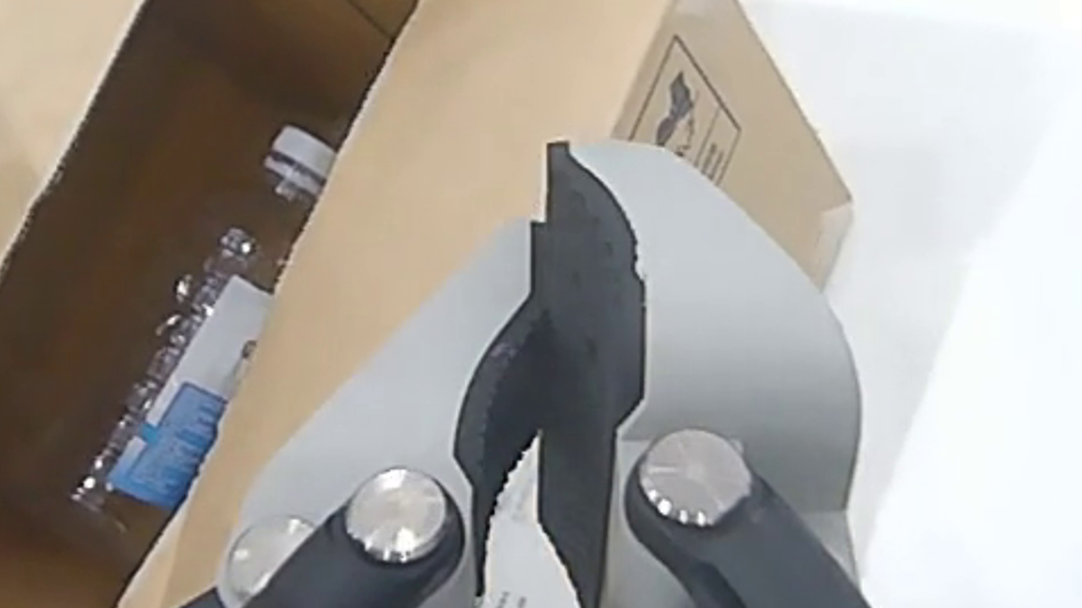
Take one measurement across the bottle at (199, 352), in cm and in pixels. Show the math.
Real span ~ 17.6 cm
Opposite edges: (106, 541), (309, 132)
Apparent span = sqrt((309 - 106)**2 + (541 - 132)**2) = 457 px
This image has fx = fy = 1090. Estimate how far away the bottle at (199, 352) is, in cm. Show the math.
Depth = focal length * real span / apparent span = 1090 * 17.6 / 457 = 42.0 cm
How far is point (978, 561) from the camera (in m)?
0.31
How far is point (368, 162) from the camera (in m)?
0.31
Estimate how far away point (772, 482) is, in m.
0.10
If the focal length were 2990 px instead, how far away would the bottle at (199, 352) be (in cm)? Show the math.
Depth = focal length * real span / apparent span = 2990 * 17.6 / 457 = 115.2 cm
